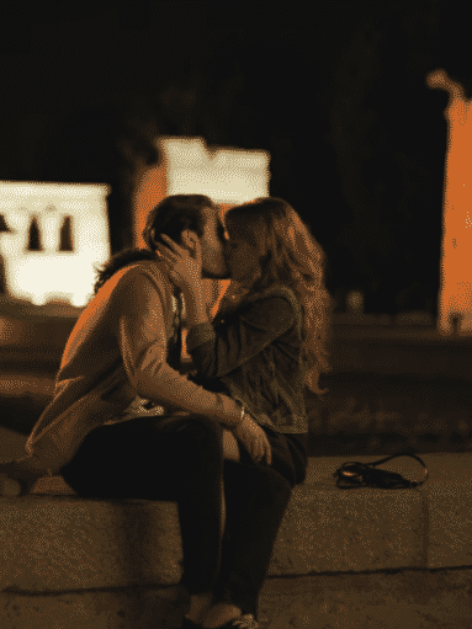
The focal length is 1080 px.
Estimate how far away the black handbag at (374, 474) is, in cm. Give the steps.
Opposite edges: (334, 474), (427, 468)
True size ≈ 36.6 cm
Size in pixels = √((427 - 334)² + (474 - 468)²) = 93 px
Distance = focal length · true size / size in pixels = 1080 · 36.6 / 93 = 425.0 cm
